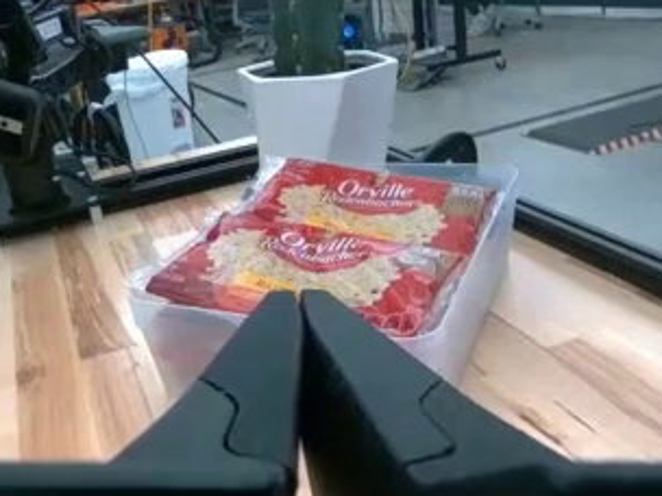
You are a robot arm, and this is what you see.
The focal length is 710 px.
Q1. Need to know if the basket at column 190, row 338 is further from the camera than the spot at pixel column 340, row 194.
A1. No

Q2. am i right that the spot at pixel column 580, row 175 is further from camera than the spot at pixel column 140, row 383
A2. Yes

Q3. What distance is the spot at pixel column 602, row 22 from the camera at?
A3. Approximately 557.3 cm

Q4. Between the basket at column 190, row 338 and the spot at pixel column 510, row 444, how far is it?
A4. Approximately 34.6 cm

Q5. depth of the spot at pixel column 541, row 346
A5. Approximately 44.6 cm

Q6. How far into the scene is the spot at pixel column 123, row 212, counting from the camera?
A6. Approximately 75.3 cm

